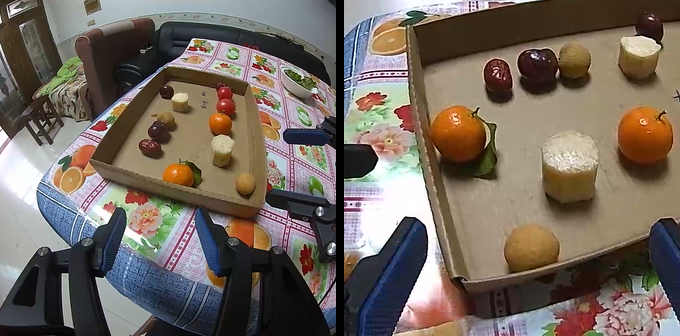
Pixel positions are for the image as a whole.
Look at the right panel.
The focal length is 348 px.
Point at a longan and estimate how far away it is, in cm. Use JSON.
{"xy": [532, 247], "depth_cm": 16.1}
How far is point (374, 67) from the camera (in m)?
0.27
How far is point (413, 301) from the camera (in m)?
0.16
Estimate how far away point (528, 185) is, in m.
0.21
